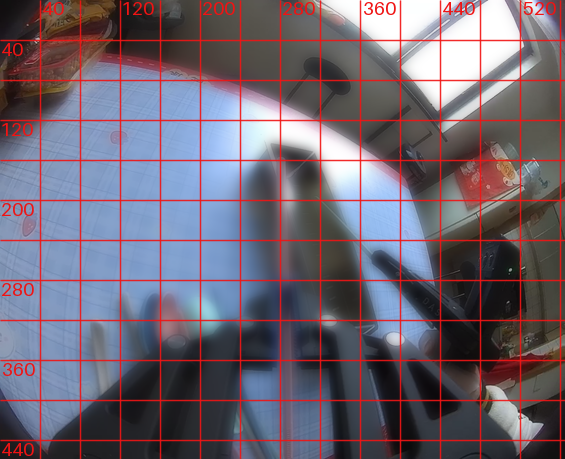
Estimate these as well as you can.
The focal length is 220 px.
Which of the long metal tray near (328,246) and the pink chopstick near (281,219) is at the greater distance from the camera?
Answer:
long metal tray
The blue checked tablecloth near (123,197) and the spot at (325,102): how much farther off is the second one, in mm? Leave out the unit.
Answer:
730
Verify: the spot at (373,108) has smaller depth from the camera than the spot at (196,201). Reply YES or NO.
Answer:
NO
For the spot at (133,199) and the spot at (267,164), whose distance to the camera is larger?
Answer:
spot at (267,164)
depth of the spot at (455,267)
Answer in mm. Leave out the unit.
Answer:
2349
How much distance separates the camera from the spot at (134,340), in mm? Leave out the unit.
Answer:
145
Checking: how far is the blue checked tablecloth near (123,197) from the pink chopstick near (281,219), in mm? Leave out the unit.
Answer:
183
